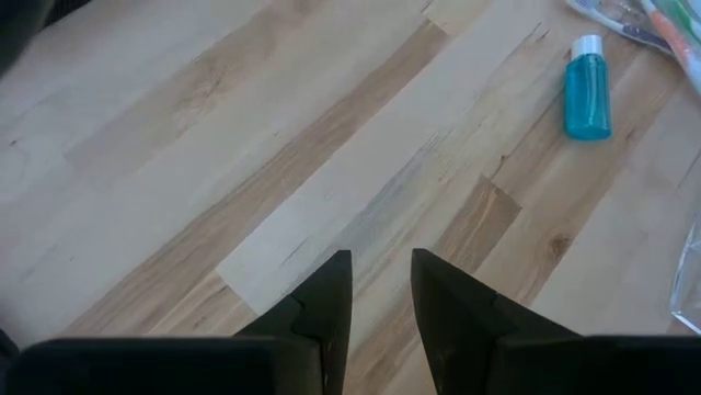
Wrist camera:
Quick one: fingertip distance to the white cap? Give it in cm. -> 30.5 cm
